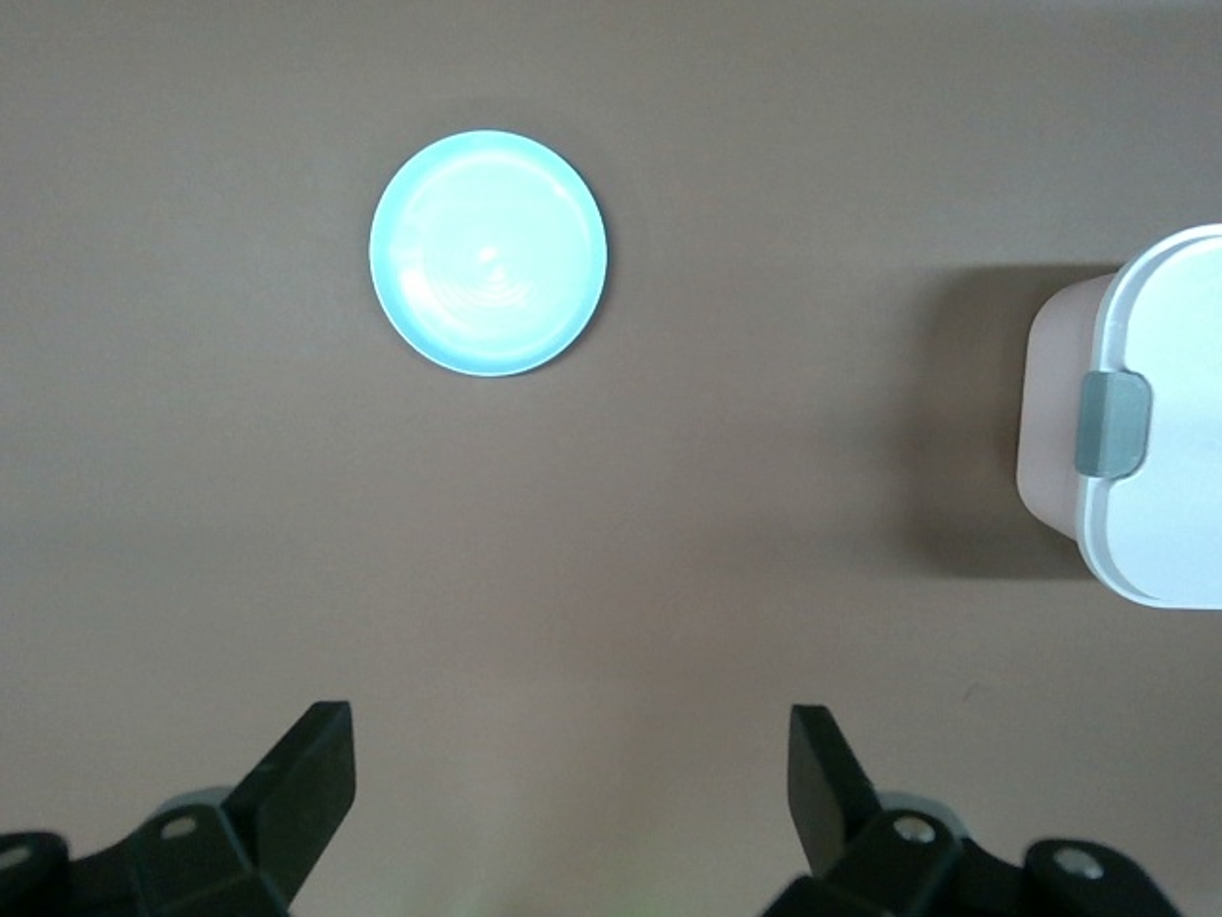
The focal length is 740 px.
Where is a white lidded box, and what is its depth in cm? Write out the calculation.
Location: (1137, 440)
Opposite edges: (1119, 272), (1119, 593)
Span in pixels = 593 - 272 = 321 px
Physical span: about 20.2 cm
Depth = focal length * physical span / span in pixels = 740 * 20.2 / 321 = 46.6 cm
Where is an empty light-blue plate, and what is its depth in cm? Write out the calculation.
Location: (491, 253)
Opposite edges: (488, 130), (488, 375)
Span in pixels = 375 - 130 = 245 px
Physical span: about 18.6 cm
Depth = focal length * physical span / span in pixels = 740 * 18.6 / 245 = 56.2 cm
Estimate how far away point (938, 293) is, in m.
0.588
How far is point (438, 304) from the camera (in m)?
0.589
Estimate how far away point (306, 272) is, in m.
0.594
